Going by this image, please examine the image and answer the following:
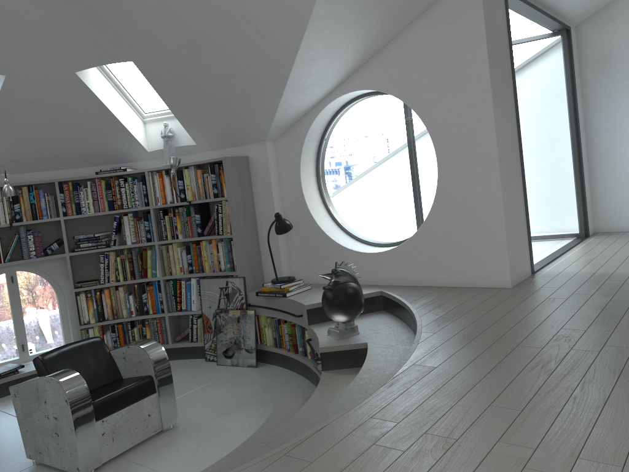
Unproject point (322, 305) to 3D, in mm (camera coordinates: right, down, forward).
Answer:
(62, 638, 4063)

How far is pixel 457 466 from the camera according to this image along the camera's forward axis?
179 centimetres

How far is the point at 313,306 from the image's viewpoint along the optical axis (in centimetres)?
454

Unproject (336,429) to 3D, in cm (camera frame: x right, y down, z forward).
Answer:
(9, 84, 217)

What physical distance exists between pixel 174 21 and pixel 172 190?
2028 millimetres

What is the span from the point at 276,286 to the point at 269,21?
2.34 meters

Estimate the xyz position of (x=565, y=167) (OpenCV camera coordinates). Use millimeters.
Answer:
(12137, -2523, 26337)

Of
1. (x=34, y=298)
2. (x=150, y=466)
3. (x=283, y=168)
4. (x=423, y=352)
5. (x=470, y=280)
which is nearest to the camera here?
(x=423, y=352)

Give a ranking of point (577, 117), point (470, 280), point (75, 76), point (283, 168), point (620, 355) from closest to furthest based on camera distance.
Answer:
point (620, 355), point (470, 280), point (75, 76), point (283, 168), point (577, 117)

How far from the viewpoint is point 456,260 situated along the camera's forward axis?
448 centimetres

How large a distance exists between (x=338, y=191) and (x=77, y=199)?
66.5ft

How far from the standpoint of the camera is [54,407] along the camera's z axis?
11.5 ft

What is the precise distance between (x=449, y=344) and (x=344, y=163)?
3308cm

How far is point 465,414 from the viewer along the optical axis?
7.10ft

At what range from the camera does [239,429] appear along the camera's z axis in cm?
391

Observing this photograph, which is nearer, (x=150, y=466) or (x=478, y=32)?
(x=150, y=466)

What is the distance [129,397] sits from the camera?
149 inches

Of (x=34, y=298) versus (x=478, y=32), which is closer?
(x=478, y=32)

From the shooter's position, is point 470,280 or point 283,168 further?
point 283,168

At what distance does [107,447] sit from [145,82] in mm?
17083

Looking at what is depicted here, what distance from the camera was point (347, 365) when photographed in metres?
3.88

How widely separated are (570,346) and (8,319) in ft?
101

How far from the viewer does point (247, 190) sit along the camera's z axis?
5.58 meters
